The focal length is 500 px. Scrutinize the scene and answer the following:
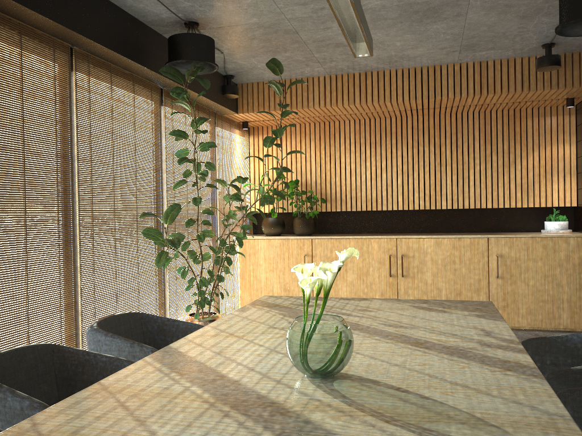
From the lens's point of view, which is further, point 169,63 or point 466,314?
point 169,63

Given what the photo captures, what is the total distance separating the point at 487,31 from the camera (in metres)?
5.30

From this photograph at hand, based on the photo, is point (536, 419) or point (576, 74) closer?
point (536, 419)

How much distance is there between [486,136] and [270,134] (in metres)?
3.32

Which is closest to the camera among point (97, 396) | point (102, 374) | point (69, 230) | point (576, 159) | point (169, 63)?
point (97, 396)

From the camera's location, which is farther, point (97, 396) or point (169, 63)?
point (169, 63)

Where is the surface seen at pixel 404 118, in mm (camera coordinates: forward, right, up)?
(7708, 1743, 1517)

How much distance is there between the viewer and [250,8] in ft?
15.0

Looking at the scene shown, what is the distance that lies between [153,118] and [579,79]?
16.5 ft

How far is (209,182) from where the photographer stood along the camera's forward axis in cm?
684

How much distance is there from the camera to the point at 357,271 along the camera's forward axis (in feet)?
24.0

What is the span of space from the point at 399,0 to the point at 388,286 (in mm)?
4017

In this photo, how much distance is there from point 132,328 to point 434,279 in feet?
15.3

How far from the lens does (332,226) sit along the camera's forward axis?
8.23 metres

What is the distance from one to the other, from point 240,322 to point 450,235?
4.52 meters

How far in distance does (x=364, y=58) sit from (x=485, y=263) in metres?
3.19

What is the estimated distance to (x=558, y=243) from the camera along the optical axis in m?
6.62

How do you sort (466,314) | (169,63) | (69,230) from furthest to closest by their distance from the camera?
(169,63), (69,230), (466,314)

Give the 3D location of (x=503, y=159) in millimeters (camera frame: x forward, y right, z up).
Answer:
(7378, 3116, 861)

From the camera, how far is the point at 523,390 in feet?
6.35

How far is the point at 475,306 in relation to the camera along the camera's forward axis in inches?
142

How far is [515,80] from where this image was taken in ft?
20.6

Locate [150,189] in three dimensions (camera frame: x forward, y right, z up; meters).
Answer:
(5.65, -1.57, 0.32)
